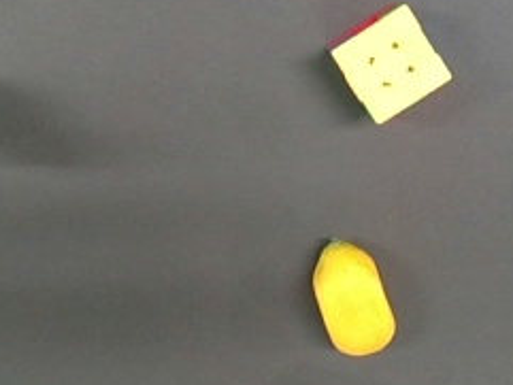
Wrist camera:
> If the arm reached for the image centre instead of the cube at (388,62), which way would it be off from the cube at (388,62), right or left?
left
> A puck slides from the cube at (388,62) horizontally toward the right border of the image. Will it go over the image's central vertical line?
no
